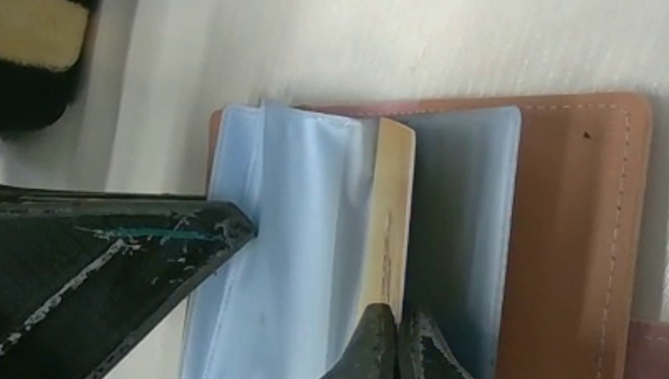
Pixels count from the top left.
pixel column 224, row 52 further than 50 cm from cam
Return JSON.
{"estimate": false}
